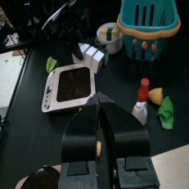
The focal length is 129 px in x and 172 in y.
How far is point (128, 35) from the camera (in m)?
0.40
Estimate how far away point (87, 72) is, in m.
0.43
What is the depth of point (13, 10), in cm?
63.3
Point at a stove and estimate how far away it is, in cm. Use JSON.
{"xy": [70, 87], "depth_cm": 40.2}
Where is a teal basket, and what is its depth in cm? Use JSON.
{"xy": [152, 21], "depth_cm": 55.5}
